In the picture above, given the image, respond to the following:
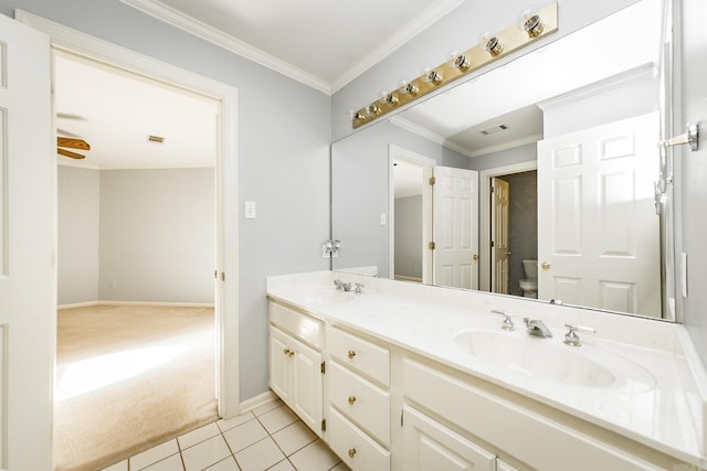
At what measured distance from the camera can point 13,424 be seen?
109cm

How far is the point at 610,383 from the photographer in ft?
2.60

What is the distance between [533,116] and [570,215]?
463mm

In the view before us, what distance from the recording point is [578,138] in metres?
1.07

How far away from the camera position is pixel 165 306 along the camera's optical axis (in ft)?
15.7

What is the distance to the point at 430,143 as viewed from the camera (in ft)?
5.38

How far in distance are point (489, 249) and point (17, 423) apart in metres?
2.17

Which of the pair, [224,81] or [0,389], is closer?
[0,389]

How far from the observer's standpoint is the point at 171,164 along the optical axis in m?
4.84

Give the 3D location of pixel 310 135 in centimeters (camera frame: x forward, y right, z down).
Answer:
(220, -34, -81)

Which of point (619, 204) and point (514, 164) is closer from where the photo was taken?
point (619, 204)

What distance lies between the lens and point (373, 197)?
2.02 meters

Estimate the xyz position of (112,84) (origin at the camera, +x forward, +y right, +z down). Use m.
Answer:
(2.35, -2.08, -1.31)

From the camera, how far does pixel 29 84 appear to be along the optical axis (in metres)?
1.13

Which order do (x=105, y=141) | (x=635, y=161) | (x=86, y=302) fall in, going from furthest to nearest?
(x=86, y=302) → (x=105, y=141) → (x=635, y=161)

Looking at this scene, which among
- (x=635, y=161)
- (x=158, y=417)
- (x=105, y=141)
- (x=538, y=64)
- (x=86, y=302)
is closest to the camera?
(x=635, y=161)

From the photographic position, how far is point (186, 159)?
4574mm

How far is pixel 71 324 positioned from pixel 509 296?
5261 mm

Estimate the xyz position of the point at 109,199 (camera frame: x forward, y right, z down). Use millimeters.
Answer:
(4879, -4361, -653)

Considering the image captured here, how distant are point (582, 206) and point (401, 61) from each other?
1.35 meters

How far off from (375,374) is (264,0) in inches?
77.0

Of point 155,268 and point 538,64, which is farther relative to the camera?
point 155,268

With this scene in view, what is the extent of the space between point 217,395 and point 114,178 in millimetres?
4949
